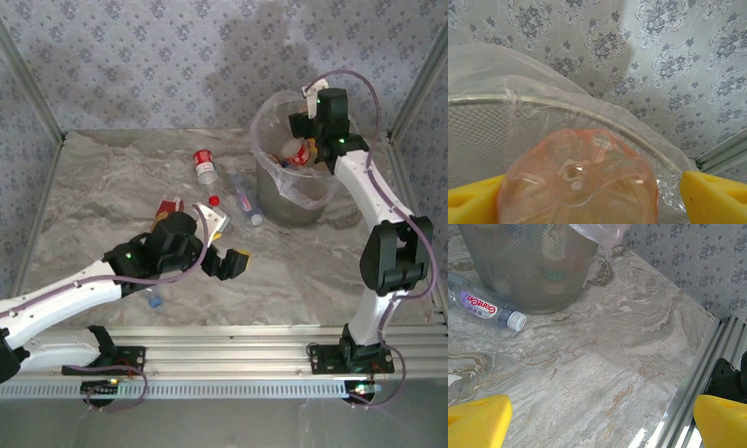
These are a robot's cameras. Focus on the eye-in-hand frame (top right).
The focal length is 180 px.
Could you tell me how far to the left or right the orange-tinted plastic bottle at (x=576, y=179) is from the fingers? Left by 1.1 cm.
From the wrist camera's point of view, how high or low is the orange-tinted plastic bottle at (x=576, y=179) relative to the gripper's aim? Up by 0.9 cm.
